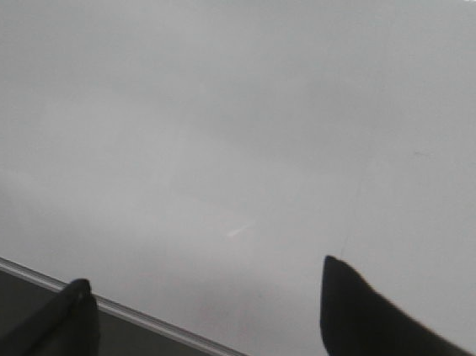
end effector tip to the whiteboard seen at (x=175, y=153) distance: 21.2 centimetres
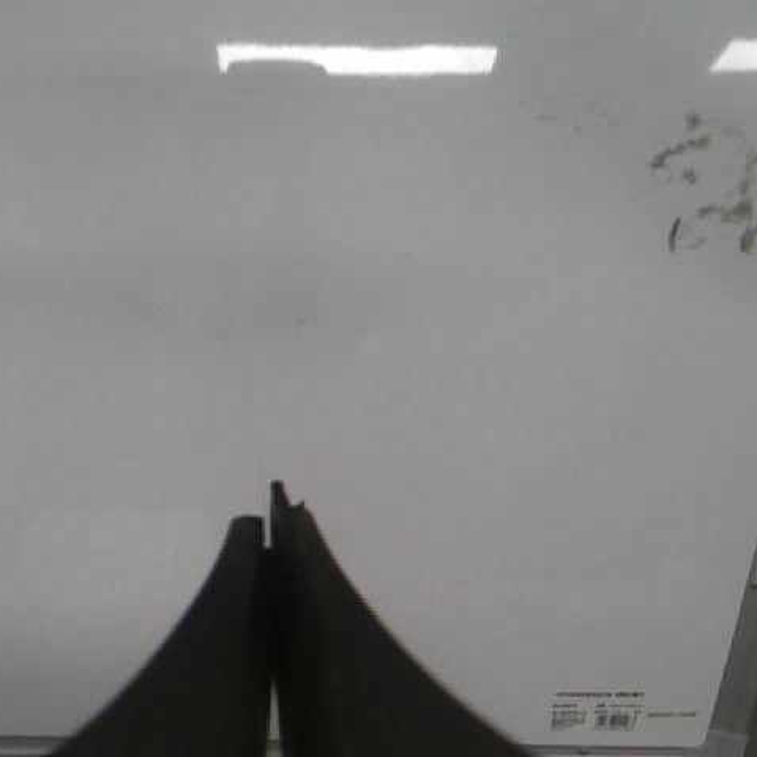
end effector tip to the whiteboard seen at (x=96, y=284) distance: 22.4 centimetres
